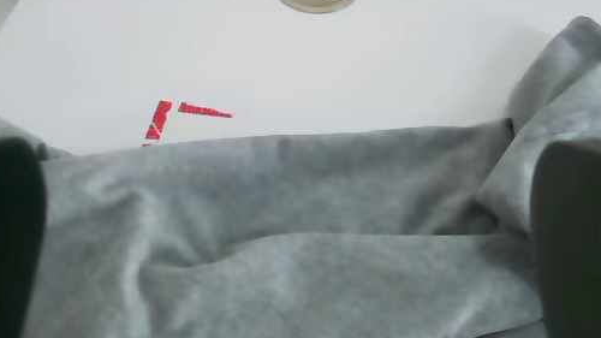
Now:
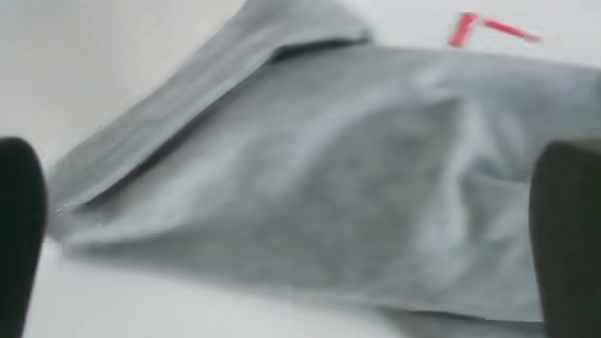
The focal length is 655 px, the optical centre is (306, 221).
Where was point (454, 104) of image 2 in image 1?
[131, 202]
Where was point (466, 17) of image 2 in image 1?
[164, 106]
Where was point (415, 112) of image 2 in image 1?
[92, 219]
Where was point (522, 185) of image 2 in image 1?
[209, 266]
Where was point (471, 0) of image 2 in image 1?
[162, 89]
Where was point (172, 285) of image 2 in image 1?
out of view
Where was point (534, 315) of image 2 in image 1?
out of view
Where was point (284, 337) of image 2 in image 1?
out of view
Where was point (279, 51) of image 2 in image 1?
out of view
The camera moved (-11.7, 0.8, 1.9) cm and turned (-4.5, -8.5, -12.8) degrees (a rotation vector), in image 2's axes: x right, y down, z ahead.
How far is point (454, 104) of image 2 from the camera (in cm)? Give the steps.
In image 1: (131, 202)
Lens distortion: small
Without the rotation = (131, 202) rotated by (4.5, 8.5, 12.8) degrees = (244, 125)
Parallax in x = 244 − 454 = -210 px
Pixels from centre = 244 − 306 = -62 px
Depth = (focal length × move right − pixels from centre × move ahead) ÷ parallax = (655 × (-11.7) − (-62) × 1.9) ÷ (-210) = (-7663.5 − (-117.8)) ÷ (-210) = -7545.7 ÷ (-210) = 35.9 cm
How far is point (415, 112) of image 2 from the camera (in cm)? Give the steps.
In image 1: (92, 219)
Lens distortion: small
Without the rotation = (92, 219) rotated by (4.5, 8.5, 12.8) degrees = (205, 133)
Parallax in x = 205 − 415 = -210 px
Pixels from centre = 205 − 306 = -101 px
Depth = (focal length × move right − pixels from centre × move ahead) ÷ parallax = (655 × (-11.7) − (-101) × 1.9) ÷ (-210) = (-7663.5 − (-191.9)) ÷ (-210) = -7471.6 ÷ (-210) = 35.6 cm
